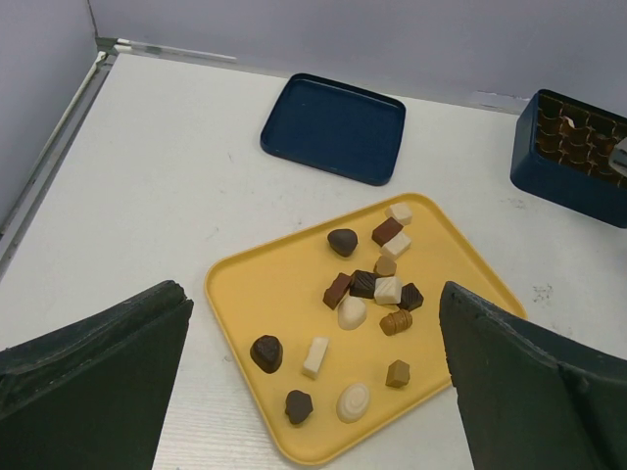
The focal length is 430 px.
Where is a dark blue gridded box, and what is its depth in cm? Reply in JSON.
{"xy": [569, 132], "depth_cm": 64.3}
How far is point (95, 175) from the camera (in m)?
0.50
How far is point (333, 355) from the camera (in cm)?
41.7
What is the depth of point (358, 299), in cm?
44.1
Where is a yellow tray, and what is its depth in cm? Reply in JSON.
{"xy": [266, 284], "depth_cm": 45.0}
